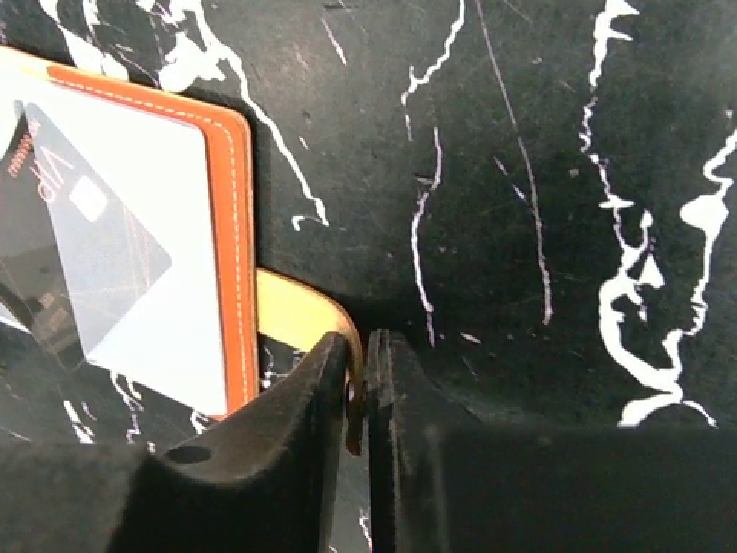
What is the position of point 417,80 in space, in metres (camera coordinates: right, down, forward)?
(0.009, -0.038, 0.115)

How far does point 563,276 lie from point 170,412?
6.14 inches

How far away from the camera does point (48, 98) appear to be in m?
0.151

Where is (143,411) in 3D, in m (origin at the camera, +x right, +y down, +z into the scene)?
(-0.084, 0.050, 0.228)

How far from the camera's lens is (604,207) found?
111 millimetres

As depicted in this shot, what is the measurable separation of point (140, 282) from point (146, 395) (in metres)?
0.065

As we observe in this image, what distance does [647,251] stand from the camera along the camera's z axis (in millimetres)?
112

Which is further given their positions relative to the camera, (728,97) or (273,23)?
(273,23)

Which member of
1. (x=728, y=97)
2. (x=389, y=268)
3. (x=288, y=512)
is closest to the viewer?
(x=288, y=512)

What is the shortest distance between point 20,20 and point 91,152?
0.124ft

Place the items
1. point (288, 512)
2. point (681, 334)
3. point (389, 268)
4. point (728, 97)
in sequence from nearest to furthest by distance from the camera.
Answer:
1. point (288, 512)
2. point (728, 97)
3. point (681, 334)
4. point (389, 268)

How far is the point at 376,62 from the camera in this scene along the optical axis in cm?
11.7

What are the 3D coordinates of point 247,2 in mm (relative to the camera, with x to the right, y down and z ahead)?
(-25, -56, 123)

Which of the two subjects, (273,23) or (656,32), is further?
(273,23)

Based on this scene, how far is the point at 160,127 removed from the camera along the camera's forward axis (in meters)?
0.140

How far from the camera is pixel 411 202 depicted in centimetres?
13.0

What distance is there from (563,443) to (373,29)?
98 mm

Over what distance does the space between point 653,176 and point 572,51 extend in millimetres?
26

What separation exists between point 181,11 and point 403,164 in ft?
0.193

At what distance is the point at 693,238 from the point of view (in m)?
0.106

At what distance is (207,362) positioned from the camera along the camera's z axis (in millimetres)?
181

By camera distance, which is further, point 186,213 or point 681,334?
point 186,213

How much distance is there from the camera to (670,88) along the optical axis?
3.78 inches
